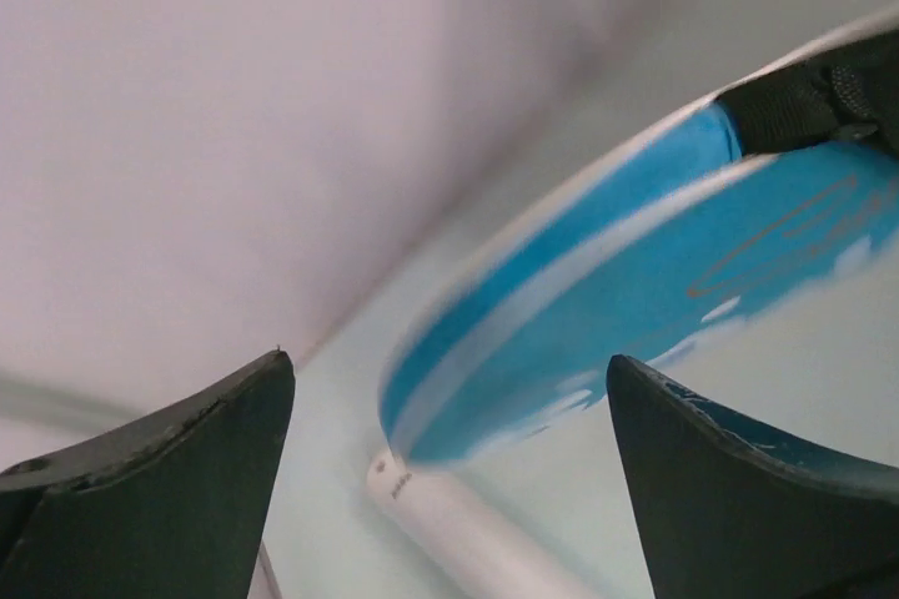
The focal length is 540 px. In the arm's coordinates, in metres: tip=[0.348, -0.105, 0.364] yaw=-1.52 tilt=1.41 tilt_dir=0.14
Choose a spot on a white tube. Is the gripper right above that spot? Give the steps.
White tube: pixel (497, 564)
Going straight down, the gripper lands at: (674, 513)
Offset right in the picture ≈ -0.126 m
Offset up in the picture ≈ -0.036 m
Picture right, in the arm's axes = (cos(yaw), sin(yaw)) = (cos(-1.52), sin(-1.52)) = (0.051, -0.999)
Picture up, in the arm's axes = (-sin(yaw), cos(yaw)) = (0.999, 0.051)
Move = offset right × picture right + offset up × picture up = -0.126 × (0.051, -0.999) + (-0.036) × (0.999, 0.051) = (-0.042, 0.124) m
New position = tip + move = (0.348, -0.105) + (-0.042, 0.124) = (0.306, 0.019) m
Distance to move = √((-0.042)² + 0.124²) = 0.131 m
Lined up (within 0.02 m)? 0.131 ≥ 0.02, so no
